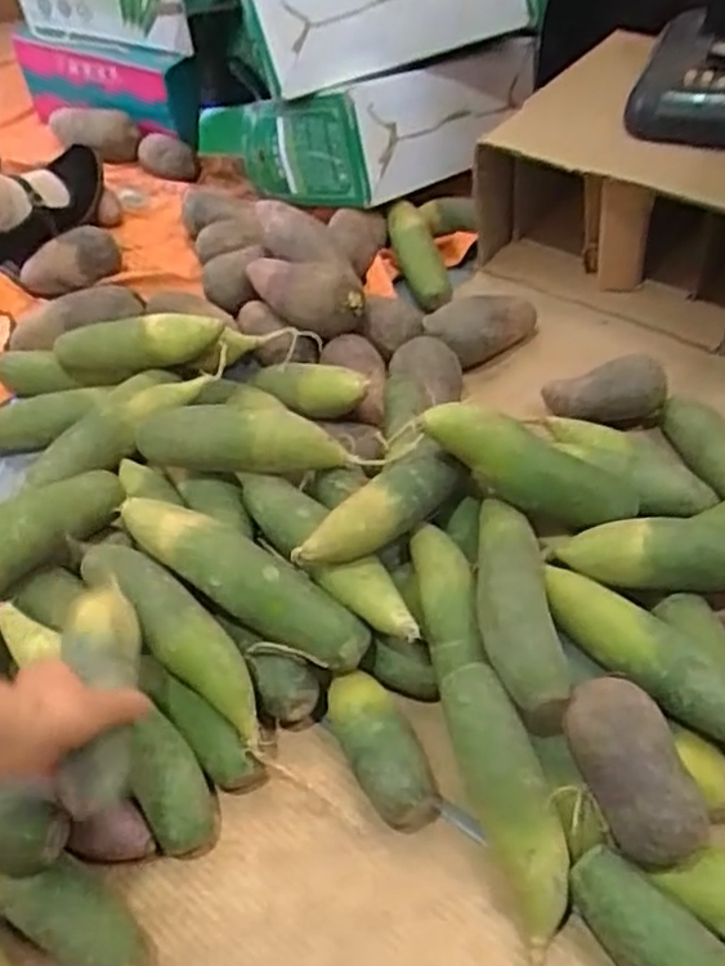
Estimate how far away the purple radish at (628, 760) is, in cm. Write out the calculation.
Endpoints: (592, 679), (679, 863)
Real size ≈ 14.5 cm
Size in pixels = √((679 − 592)² + (863 − 679)²) = 204 px
Focal length ≈ 820 px
Depth = focal length × real size / size in pixels = 820 × 14.5 / 204 = 58.3 cm
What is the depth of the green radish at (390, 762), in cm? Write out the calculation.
Endpoints: (343, 674), (421, 829)
Real size ≈ 13.8 cm
Size in pixels = √((421 − 343)² + (829 − 674)²) = 174 px
Depth = focal length × real size / size in pixels = 820 × 13.8 / 174 = 65.0 cm
